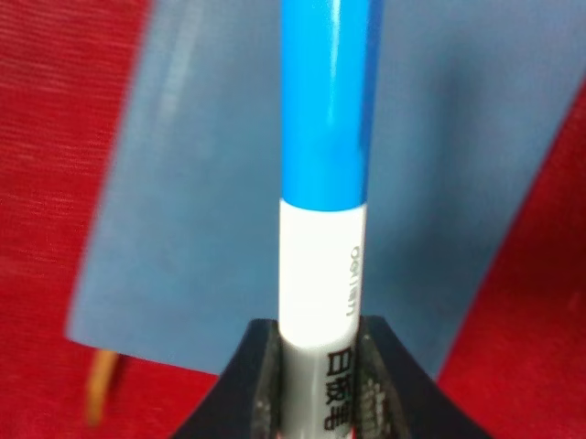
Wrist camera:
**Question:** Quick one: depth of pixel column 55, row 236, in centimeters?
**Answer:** 22.9 centimeters or so.

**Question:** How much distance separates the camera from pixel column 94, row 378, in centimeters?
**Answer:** Around 24.4 centimeters.

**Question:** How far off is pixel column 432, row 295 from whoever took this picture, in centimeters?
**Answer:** That's 23.5 centimeters.

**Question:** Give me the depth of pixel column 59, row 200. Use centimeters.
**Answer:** 22.4 centimeters, roughly.

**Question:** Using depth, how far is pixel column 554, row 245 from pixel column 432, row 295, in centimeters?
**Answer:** Estimated: 6.6 centimeters.

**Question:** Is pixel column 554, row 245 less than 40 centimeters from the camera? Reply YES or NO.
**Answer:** YES.

